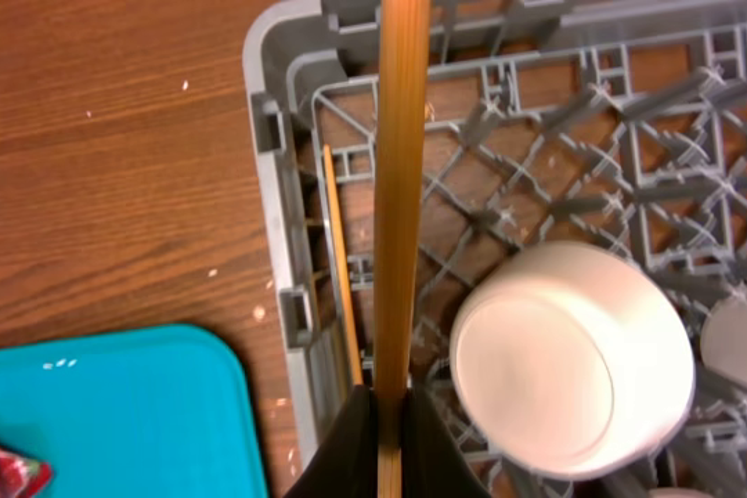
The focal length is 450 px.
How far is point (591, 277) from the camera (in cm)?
20.6
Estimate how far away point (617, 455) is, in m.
0.192
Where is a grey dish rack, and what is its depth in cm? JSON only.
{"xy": [313, 36], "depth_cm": 22.9}
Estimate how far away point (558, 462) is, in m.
0.205
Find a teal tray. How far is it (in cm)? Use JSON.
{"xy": [119, 406], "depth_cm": 32.1}
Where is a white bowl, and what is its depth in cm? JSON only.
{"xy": [572, 354], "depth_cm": 19.4}
